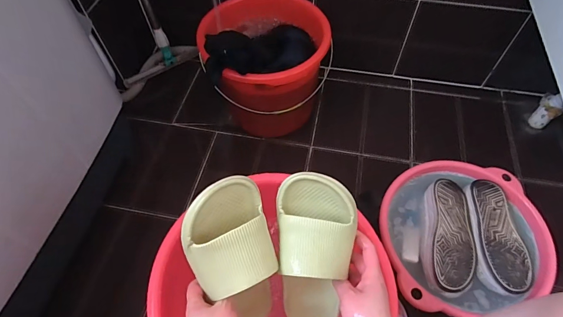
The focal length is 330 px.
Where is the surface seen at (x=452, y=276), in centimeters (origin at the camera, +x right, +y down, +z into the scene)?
(35.1, 24.1, 66.4)

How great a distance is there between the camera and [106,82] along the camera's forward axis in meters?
0.79

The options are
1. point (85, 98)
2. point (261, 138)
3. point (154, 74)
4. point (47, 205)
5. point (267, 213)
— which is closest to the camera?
point (267, 213)

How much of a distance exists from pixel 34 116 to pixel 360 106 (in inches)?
34.10

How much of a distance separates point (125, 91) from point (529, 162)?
1333 millimetres

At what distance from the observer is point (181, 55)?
46.53 inches

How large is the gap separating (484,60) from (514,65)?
0.11m

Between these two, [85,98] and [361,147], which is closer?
[85,98]

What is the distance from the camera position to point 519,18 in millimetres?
922

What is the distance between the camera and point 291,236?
0.42 m

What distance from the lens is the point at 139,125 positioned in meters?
1.05

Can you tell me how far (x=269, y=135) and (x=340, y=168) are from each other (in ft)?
0.82

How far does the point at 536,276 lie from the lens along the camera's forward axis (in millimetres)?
668

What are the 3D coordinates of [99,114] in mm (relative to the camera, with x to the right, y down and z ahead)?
(-418, -101, 771)

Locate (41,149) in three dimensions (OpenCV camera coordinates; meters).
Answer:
(-0.440, -0.016, 0.617)

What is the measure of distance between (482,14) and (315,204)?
0.93 metres

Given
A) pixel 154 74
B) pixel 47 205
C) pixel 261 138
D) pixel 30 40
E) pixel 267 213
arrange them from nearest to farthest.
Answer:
1. pixel 267 213
2. pixel 30 40
3. pixel 47 205
4. pixel 261 138
5. pixel 154 74

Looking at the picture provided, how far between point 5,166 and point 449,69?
1.23 m

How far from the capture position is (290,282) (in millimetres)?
479

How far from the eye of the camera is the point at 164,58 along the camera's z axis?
1.11 metres

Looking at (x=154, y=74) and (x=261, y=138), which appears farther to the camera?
(x=154, y=74)

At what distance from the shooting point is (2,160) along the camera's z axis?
556mm
